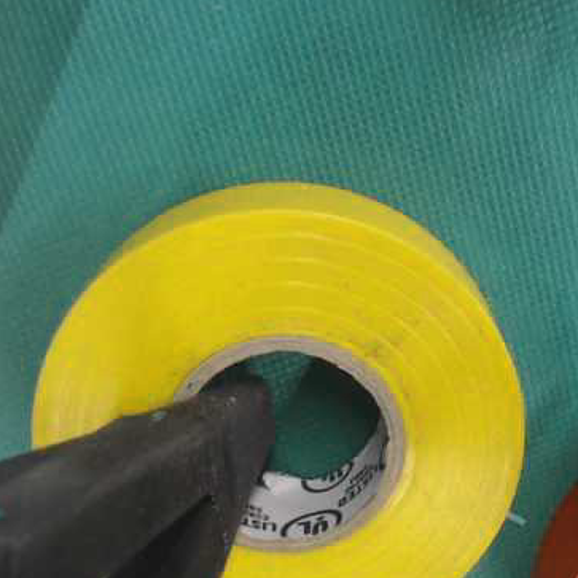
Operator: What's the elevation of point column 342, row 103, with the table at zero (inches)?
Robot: 0.0
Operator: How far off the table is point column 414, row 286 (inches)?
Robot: 0.7
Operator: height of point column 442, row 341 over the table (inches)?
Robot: 0.7
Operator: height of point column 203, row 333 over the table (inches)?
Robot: 0.7
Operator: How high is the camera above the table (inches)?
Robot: 6.3
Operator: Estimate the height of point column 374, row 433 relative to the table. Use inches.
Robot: 0.0
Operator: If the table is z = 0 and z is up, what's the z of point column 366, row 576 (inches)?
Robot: 0.8
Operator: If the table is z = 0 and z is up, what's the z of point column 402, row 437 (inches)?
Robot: 0.7
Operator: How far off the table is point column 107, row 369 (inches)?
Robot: 0.7
